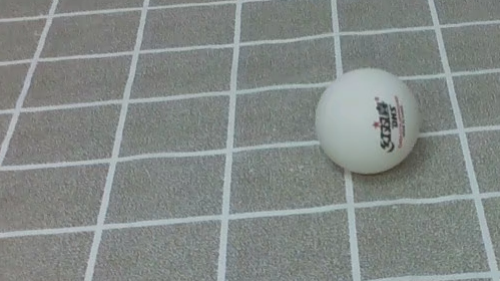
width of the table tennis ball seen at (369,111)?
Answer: 3.9cm.
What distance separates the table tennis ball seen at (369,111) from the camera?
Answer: 33.5cm.
